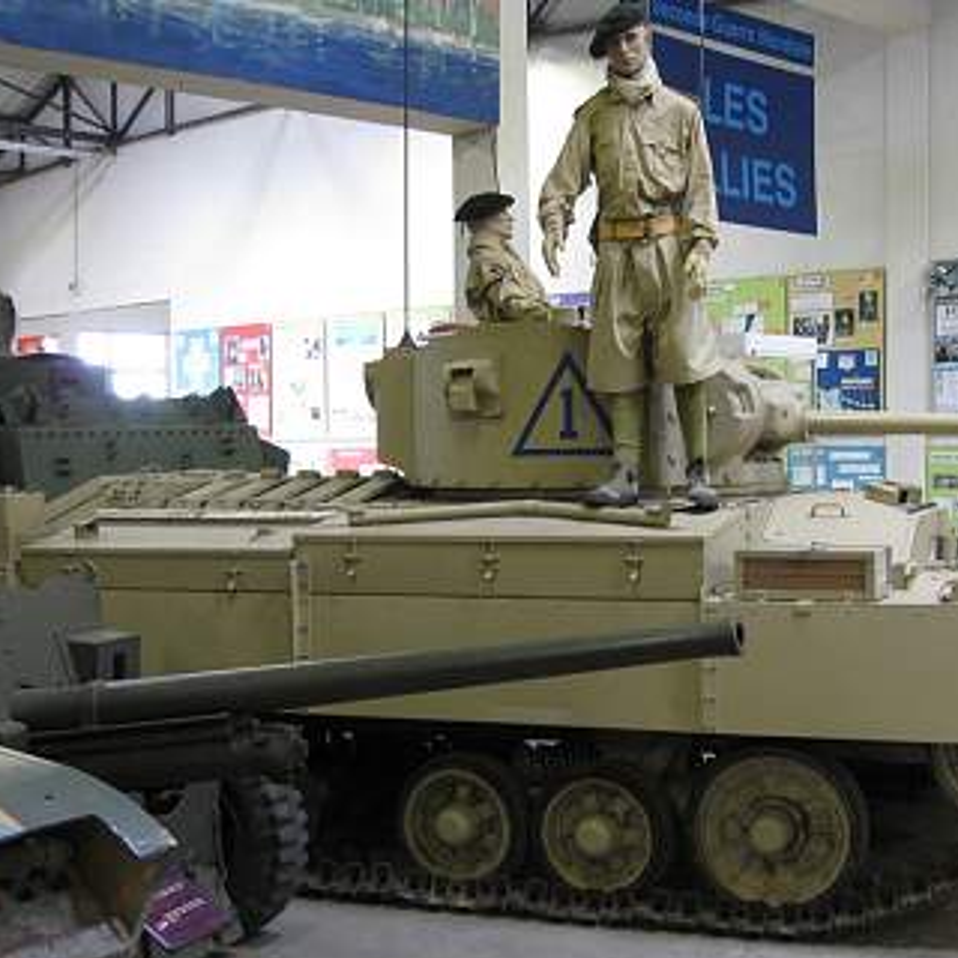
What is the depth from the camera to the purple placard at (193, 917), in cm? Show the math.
Edges: (146, 915), (230, 915)
Physical span across the line of sight ≈ 28.8 cm
Span in the image = 230 − 146 = 84 px
Focal length ≈ 1720 px
Depth = focal length × physical span ÷ span in the image = 1720 × 28.8 ÷ 84 = 589.7 cm
